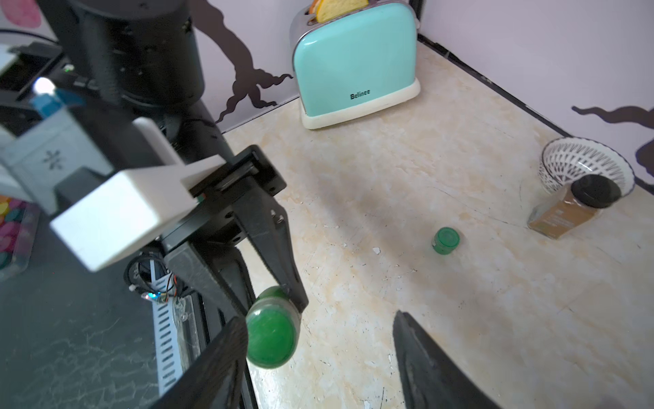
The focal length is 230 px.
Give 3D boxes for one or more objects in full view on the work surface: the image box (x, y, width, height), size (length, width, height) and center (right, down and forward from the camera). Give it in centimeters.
green bottle cap: [432, 227, 28, 28]; [3.3, 3.2, 3.6]; [19.0, 5.8, 38.3] cm

